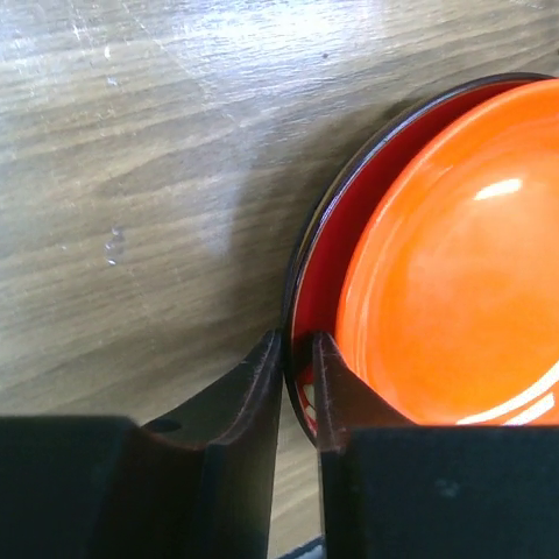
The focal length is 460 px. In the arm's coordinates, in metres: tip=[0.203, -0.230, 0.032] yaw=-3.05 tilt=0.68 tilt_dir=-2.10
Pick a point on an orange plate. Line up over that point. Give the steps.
Orange plate: at (514, 284)
Going straight down, the gripper lands at: (296, 342)
Gap right in the picture ≈ 0.093 m
Gap up in the picture ≈ 0.007 m
Picture right, in the arm's axes = (cos(yaw), sin(yaw)) = (cos(-3.05), sin(-3.05)) = (-0.996, -0.091)
Picture up, in the arm's axes = (-sin(yaw), cos(yaw)) = (0.091, -0.996)
Move = gap right · picture right + gap up · picture up = 0.093 · (-0.996, -0.091) + 0.007 · (0.091, -0.996) = (-0.092, -0.015) m
New position = tip + move = (0.203, -0.230) + (-0.092, -0.015) = (0.111, -0.245) m
Length of the move = √((-0.092)² + (-0.015)²) = 0.093 m
Lined up to begin with (within 0.02 m)? 0.093 ≥ 0.02, so no
